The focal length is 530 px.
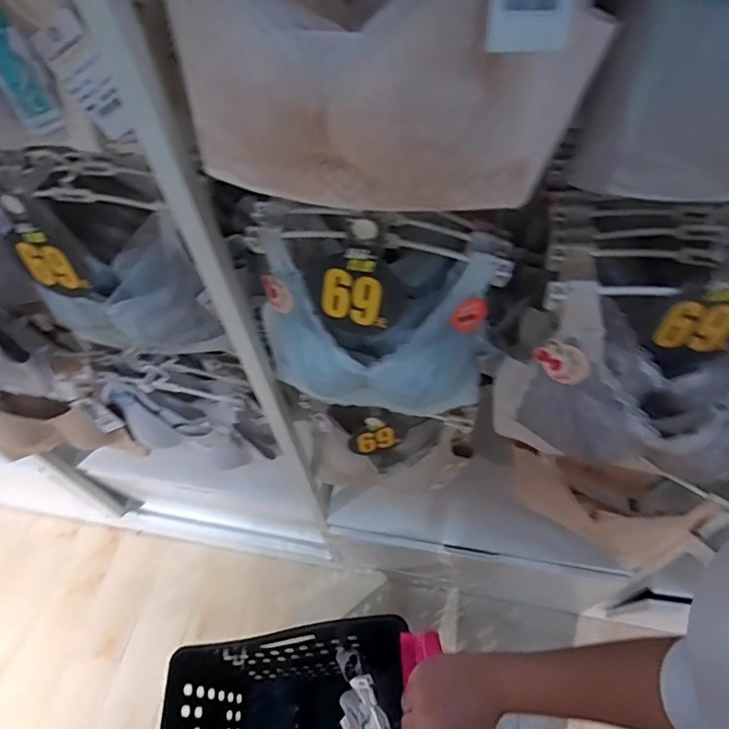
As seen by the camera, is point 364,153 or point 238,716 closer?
point 364,153

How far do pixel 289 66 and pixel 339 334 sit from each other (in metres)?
0.363

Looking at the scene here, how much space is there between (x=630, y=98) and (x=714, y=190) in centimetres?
8.8

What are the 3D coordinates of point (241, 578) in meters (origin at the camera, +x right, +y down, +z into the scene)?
(-0.344, 0.600, 1.491)

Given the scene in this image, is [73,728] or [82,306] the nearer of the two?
[82,306]

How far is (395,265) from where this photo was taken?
662mm

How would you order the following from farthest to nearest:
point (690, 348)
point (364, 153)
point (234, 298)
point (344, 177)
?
point (234, 298)
point (690, 348)
point (344, 177)
point (364, 153)

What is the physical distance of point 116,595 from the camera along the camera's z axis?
1508mm

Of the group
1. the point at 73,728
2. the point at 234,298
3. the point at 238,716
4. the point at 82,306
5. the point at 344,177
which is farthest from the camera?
the point at 73,728

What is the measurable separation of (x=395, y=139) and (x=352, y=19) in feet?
0.294

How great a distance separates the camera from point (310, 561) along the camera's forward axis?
4.794 ft

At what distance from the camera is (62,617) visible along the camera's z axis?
1.491 meters

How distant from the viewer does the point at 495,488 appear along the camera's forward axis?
110.2cm

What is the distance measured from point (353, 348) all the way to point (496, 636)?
1.067 m

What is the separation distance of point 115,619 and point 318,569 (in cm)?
57.6

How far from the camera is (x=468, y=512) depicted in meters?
1.124

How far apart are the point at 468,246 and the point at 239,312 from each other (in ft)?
0.835

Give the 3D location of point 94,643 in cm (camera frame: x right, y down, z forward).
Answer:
(-73.1, 75.6, 144.0)

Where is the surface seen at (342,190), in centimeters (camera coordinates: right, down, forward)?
(-1.6, -12.9, 39.3)

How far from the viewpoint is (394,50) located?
0.291 m

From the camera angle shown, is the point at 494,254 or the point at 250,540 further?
the point at 250,540

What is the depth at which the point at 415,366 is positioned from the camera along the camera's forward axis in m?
0.570

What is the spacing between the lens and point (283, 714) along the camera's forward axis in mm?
1243
